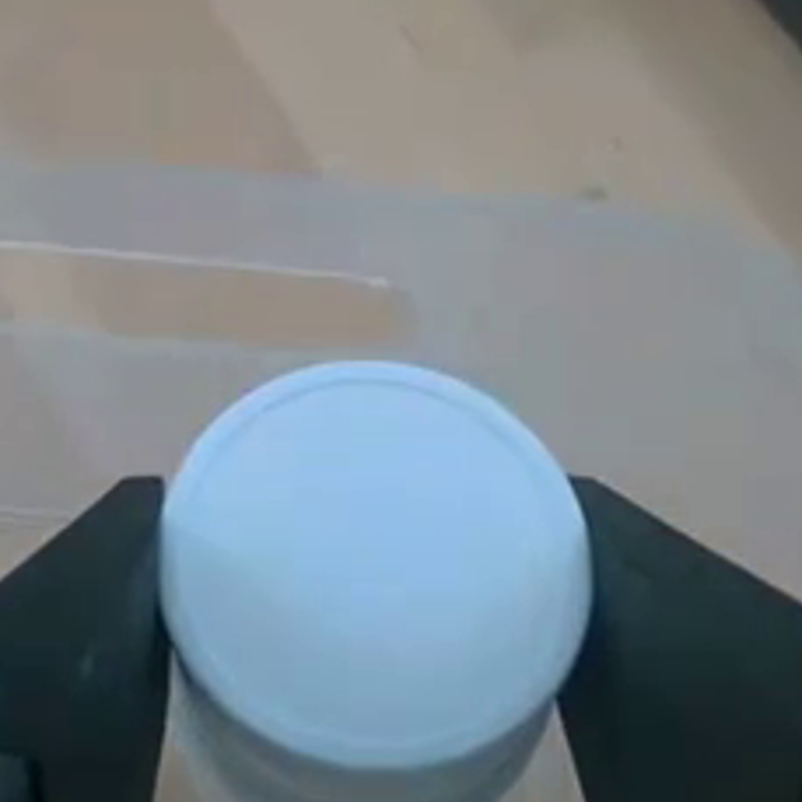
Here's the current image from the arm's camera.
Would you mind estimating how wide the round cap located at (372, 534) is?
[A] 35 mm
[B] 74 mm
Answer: [A] 35 mm
